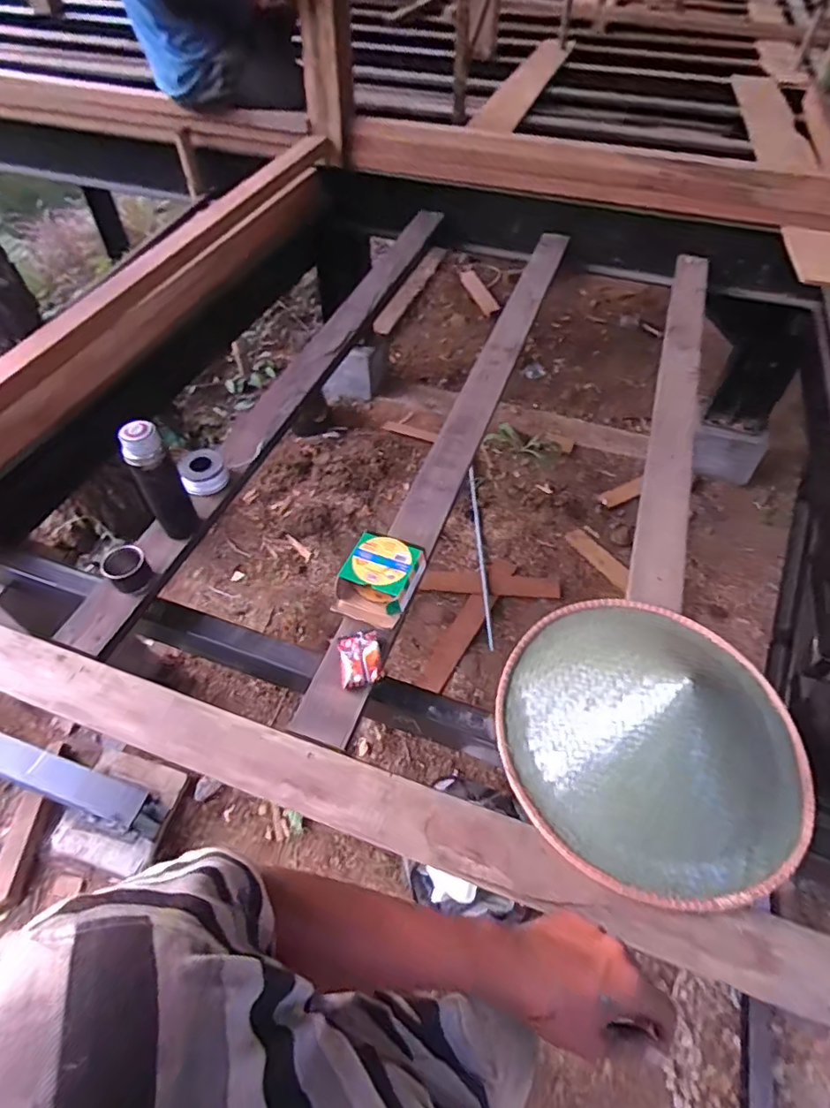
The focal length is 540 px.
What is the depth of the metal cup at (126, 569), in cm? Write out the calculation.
Edges: (108, 551), (146, 586)
True size ≈ 8.6 cm
Apparent size = √((146 - 108)² + (586 - 551)²) = 52 px
Depth = focal length · true size / apparent size = 540 · 8.6 / 52 = 89.3 cm
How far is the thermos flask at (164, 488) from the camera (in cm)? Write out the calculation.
Edges: (130, 422), (187, 540)
True size ≈ 22.0 cm
Apparent size = √((187 - 130)² + (540 - 422)²) = 131 px
Depth = focal length · true size / apparent size = 540 · 22.0 / 131 = 90.7 cm
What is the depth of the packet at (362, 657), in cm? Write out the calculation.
Edges: (359, 631), (359, 688)
True size ≈ 8.7 cm
Apparent size = 688 - 631 = 57 px
Depth = focal length · true size / apparent size = 540 · 8.7 / 57 = 82.4 cm
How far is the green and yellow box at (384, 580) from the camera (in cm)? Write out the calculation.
Edges: (393, 537), (362, 622)
True size ≈ 15.1 cm
Apparent size = √((393 - 362)² + (622 - 537)²) = 90 px
Depth = focal length · true size / apparent size = 540 · 15.1 / 90 = 90.6 cm
